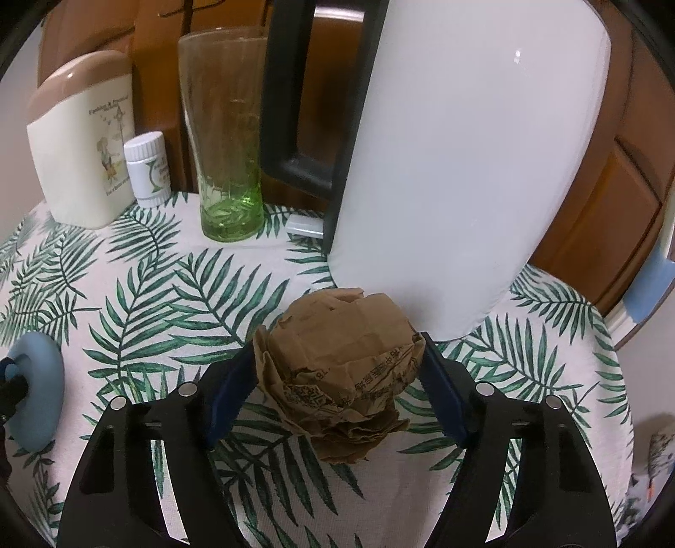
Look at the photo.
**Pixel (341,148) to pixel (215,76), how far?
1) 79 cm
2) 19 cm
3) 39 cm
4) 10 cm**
4

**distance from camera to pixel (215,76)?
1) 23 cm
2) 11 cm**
2

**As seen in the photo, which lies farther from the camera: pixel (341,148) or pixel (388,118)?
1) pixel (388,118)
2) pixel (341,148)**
2

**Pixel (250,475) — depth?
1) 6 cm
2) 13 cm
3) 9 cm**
3

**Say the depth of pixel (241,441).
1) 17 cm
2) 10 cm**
2

